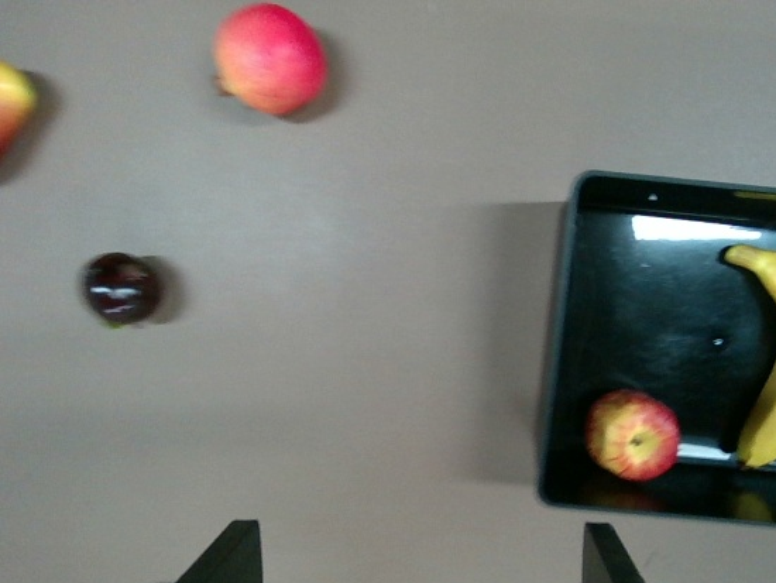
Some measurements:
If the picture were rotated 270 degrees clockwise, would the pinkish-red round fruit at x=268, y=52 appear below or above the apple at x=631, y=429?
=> Below.
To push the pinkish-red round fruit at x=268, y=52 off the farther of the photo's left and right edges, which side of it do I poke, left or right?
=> Left.
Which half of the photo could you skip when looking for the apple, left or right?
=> Left.
